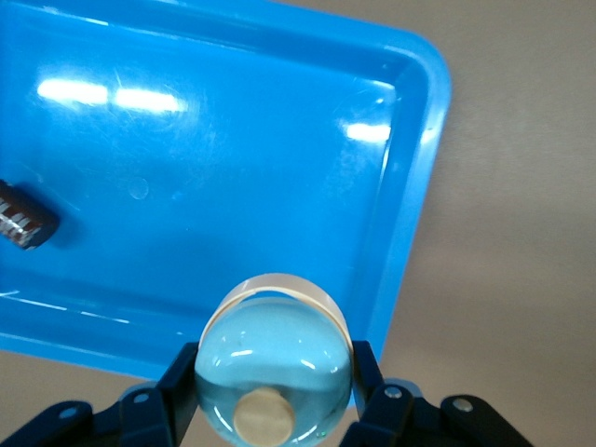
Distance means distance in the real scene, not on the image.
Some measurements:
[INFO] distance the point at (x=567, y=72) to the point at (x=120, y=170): 32 cm
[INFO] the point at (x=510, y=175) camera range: 26 cm
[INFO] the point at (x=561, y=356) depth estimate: 28 cm
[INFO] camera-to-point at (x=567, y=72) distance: 24 cm
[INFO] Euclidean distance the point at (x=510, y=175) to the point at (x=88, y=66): 31 cm
